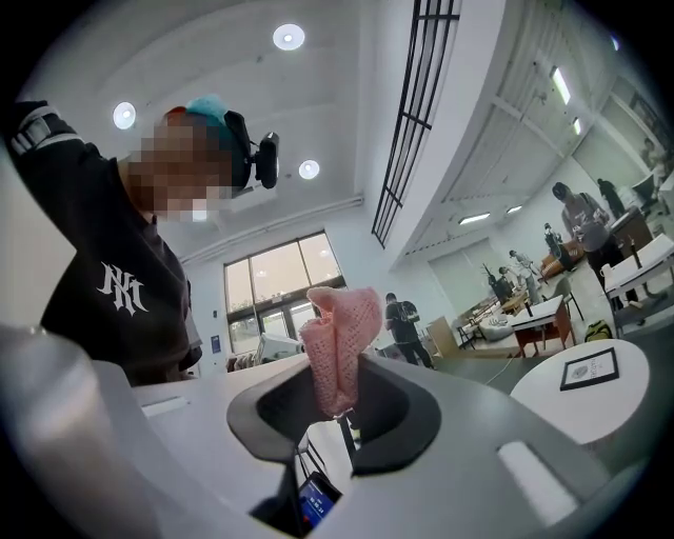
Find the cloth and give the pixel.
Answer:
(340, 340)

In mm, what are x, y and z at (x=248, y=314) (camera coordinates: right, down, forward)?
(-2387, 1094, 3956)

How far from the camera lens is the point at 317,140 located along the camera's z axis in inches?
128.83

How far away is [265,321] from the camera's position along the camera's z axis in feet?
13.20

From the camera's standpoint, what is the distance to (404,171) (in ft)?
8.02

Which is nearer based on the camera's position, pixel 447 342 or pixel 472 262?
pixel 447 342

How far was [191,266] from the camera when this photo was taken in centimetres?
412.4

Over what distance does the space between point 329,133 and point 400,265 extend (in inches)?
156.44

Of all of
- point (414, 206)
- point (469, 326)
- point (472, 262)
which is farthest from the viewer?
point (472, 262)

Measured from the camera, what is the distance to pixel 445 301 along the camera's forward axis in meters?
3.87

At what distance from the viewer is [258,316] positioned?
13.194 ft

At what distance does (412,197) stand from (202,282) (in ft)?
18.69

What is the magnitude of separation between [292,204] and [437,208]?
3992 mm

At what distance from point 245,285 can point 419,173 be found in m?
4.87

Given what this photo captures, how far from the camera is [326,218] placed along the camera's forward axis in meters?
4.94

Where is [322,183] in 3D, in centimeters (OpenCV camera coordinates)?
(-38.6, -272.6, 440.1)

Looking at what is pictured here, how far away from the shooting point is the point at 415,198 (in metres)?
2.30

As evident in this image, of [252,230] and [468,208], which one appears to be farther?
[252,230]
